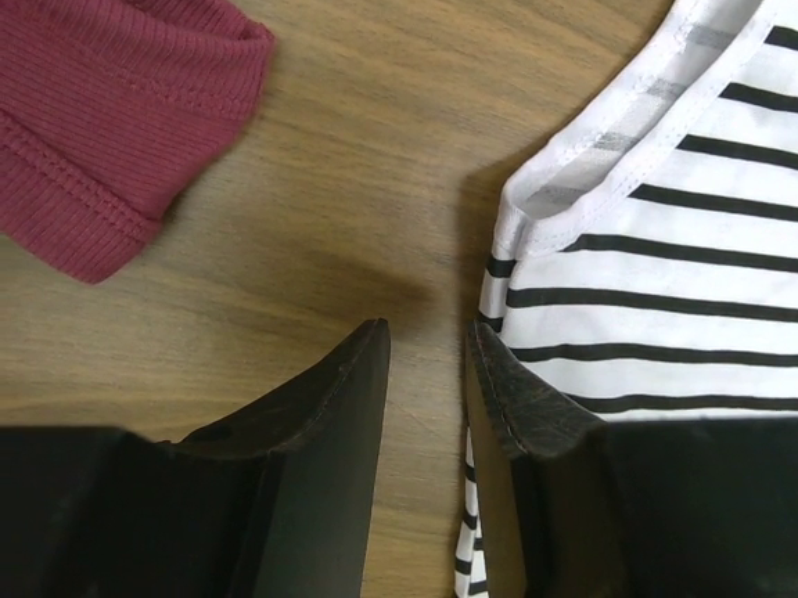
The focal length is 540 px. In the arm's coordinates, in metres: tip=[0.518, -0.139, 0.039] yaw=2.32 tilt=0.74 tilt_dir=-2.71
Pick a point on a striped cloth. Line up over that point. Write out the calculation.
Striped cloth: at (687, 266)
Spot straight below the gripper: (413, 316)
Gap right in the picture ≈ 0.093 m
Gap up in the picture ≈ 0.012 m
Picture right, in the arm's axes = (cos(yaw), sin(yaw)) = (cos(2.32), sin(2.32)) = (-0.681, 0.732)
Picture up, in the arm's axes = (-sin(yaw), cos(yaw)) = (-0.732, -0.681)
Move = gap right × picture right + gap up × picture up = 0.093 × (-0.681, 0.732) + 0.012 × (-0.732, -0.681) = (-0.072, 0.060) m
Goal = tip + move = (0.518, -0.139) + (-0.072, 0.060) = (0.446, -0.079) m
Distance to move = √((-0.072)² + 0.060²) = 0.094 m
Lined up before moving (within 0.02 m)? 0.094 ≥ 0.02, so no
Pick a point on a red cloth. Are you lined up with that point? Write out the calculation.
Red cloth: at (133, 68)
Spot straight below the gripper: (413, 316)
Gap right in the picture ≈ -0.062 m
Gap up in the picture ≈ 0.066 m
Picture right, in the arm's axes = (cos(yaw), sin(yaw)) = (cos(2.32), sin(2.32)) = (-0.681, 0.732)
Picture up, in the arm's axes = (-sin(yaw), cos(yaw)) = (-0.732, -0.681)
Move = gap right × picture right + gap up × picture up = -0.062 × (-0.681, 0.732) + 0.066 × (-0.732, -0.681) = (-0.006, -0.090) m
Goal = tip + move = (0.518, -0.139) + (-0.006, -0.090) = (0.512, -0.229) m
Distance to move = √((-0.006)² + (-0.090)²) = 0.090 m
Lined up (within 0.02 m)? 0.090 ≥ 0.02, so no
